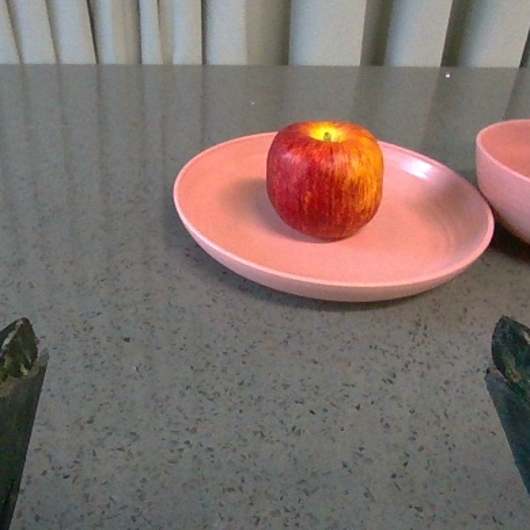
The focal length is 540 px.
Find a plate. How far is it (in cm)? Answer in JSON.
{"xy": [423, 246], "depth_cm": 32.3}
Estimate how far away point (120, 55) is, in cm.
71.2
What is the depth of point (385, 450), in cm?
20.9
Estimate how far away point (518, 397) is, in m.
0.089
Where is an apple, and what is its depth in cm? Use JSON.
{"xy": [324, 178], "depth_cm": 29.5}
